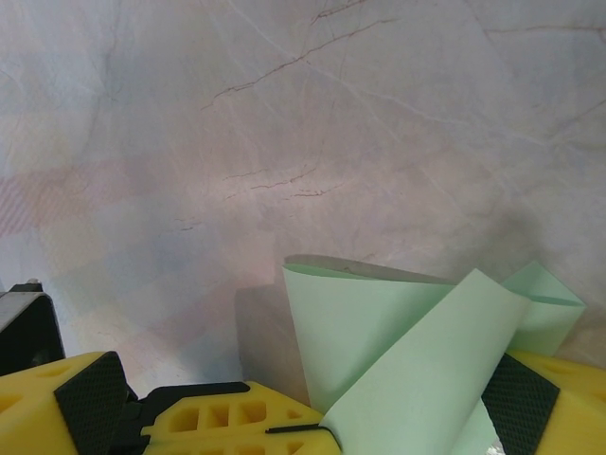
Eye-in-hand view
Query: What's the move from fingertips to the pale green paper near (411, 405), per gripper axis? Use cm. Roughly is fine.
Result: 3 centimetres to the right; 1 centimetre down; 0 centimetres forward
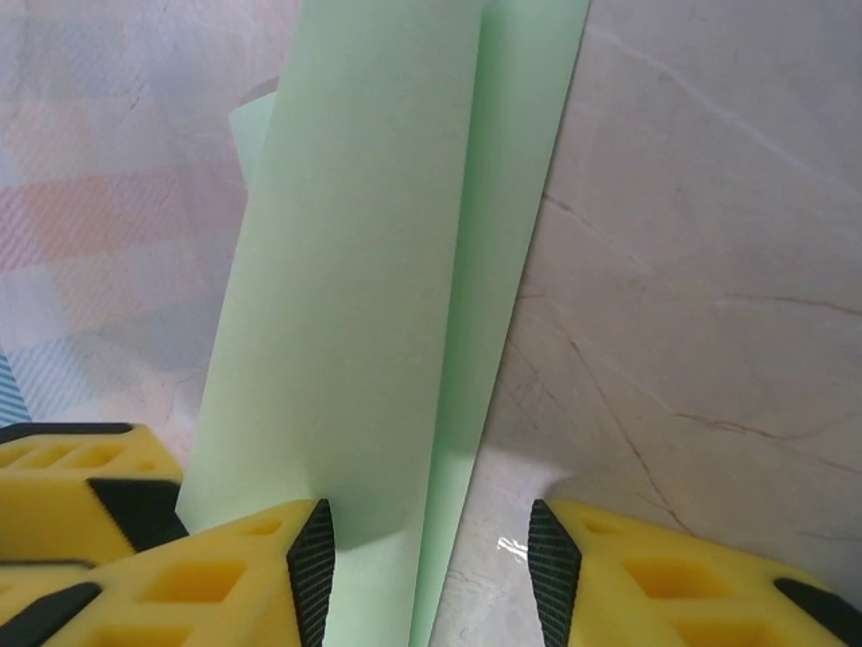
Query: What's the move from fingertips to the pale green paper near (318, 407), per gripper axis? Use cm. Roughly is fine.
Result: 2 centimetres to the left; 2 centimetres up; 1 centimetre forward
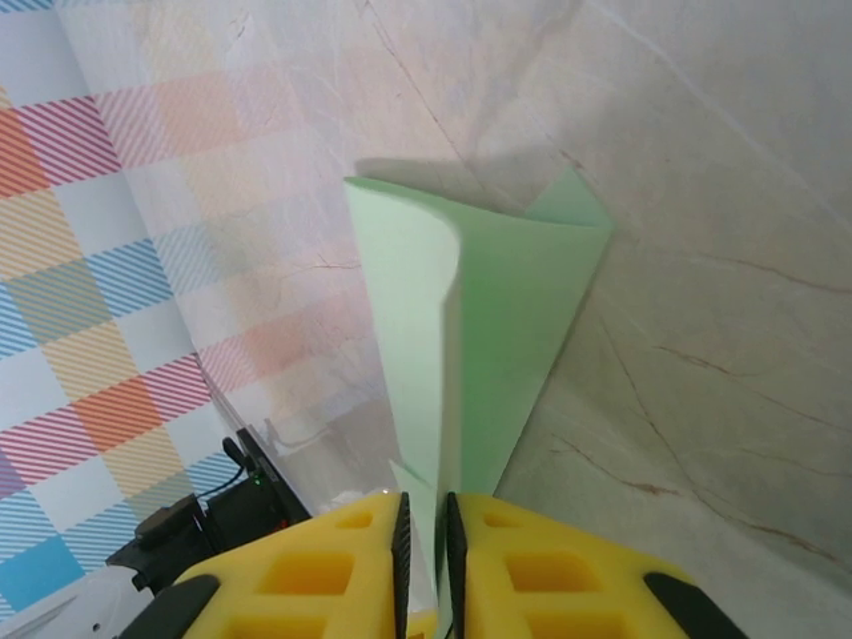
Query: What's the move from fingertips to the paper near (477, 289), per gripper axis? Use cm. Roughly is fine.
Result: 1 centimetre to the right; 3 centimetres up; 3 centimetres forward
